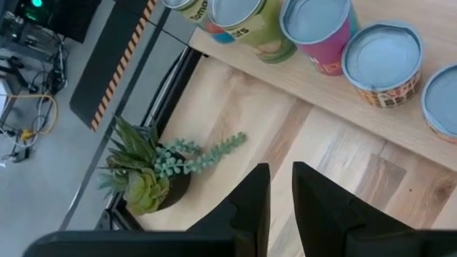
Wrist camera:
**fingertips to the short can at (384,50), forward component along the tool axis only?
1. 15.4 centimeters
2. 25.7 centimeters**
1

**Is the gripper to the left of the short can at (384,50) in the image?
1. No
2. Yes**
2

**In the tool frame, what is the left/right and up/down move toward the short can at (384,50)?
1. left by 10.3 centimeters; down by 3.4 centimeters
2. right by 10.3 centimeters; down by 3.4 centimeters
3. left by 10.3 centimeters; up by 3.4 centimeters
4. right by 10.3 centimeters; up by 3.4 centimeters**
4

